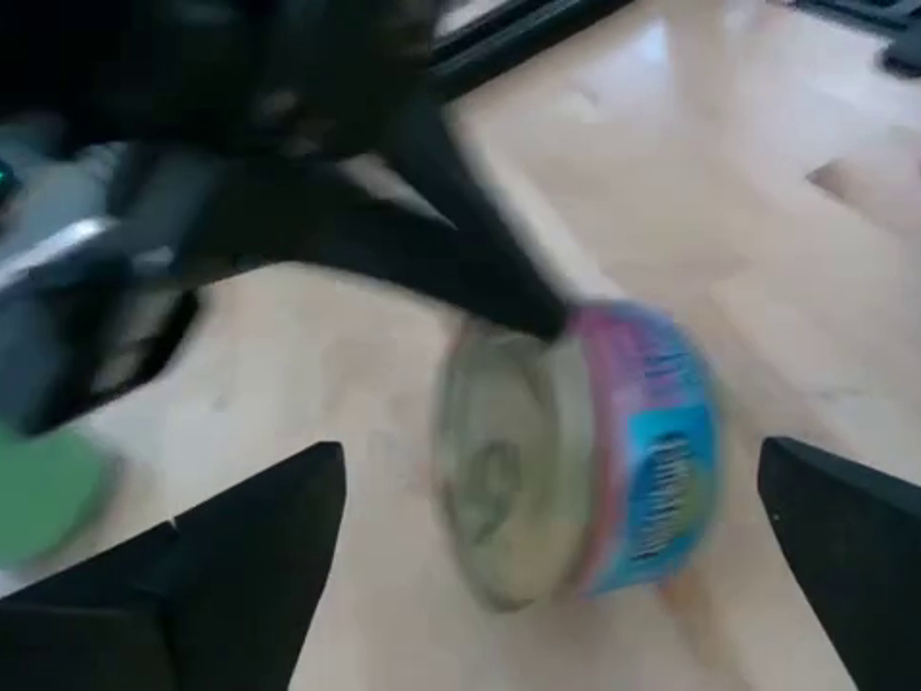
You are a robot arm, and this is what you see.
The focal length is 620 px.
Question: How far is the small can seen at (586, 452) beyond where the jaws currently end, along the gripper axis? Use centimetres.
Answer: approximately 1.7 cm

